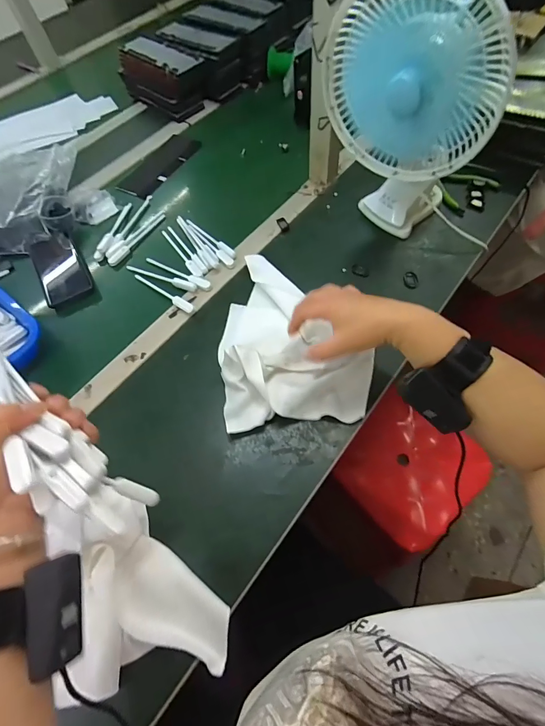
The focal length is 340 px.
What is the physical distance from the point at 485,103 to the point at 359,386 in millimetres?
353

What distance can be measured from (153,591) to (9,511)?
171 millimetres

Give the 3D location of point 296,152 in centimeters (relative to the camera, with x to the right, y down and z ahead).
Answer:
(5.2, -44.6, 73.1)

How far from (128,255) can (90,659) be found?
1.821ft

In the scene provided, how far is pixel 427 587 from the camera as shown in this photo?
1.00m

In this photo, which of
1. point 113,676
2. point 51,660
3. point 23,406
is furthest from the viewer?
point 113,676

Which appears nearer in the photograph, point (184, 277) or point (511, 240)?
point (184, 277)

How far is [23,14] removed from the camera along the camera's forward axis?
897 mm

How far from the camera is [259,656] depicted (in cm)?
58.0

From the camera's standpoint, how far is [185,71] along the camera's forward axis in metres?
0.73

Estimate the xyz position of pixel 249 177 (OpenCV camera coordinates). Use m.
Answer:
(-0.049, -0.390, 0.723)

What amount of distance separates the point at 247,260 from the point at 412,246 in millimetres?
275

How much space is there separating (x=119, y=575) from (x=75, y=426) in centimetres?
16.7

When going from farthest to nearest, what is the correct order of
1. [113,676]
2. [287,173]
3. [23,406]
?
1. [287,173]
2. [113,676]
3. [23,406]

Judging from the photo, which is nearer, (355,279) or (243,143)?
(355,279)

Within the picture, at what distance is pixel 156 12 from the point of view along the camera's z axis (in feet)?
3.67

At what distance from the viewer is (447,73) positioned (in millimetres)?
408

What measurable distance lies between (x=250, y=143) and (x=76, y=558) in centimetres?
79.7

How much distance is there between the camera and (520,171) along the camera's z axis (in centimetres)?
60.3

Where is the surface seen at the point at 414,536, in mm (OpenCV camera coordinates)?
(265, 326, 646)

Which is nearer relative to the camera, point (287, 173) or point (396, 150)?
point (396, 150)

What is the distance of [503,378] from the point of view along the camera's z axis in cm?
30.8

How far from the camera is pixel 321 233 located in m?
0.60
